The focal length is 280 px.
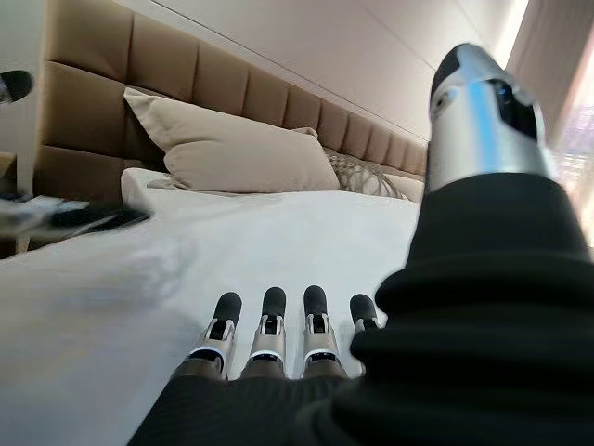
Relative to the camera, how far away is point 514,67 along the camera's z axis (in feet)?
7.861

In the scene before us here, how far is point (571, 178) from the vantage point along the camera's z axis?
2.233 meters

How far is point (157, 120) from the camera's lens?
2.722 ft

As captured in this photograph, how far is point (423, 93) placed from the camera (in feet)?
6.240

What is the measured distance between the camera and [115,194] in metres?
0.831

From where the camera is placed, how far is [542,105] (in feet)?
7.545

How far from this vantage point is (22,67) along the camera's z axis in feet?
2.361
